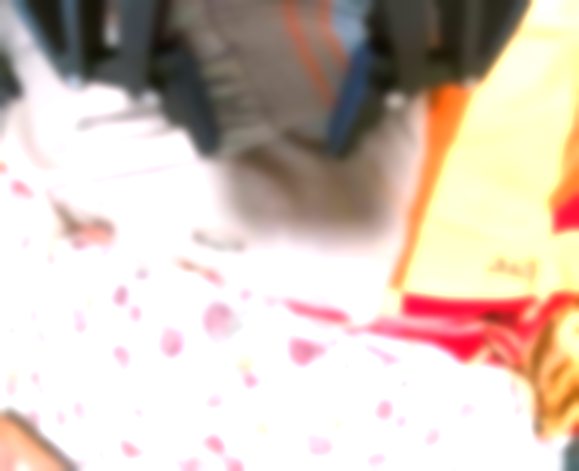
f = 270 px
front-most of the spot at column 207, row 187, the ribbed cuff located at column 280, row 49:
The ribbed cuff located at column 280, row 49
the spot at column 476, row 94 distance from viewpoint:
81 millimeters
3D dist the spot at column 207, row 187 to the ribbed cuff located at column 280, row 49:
76 millimeters
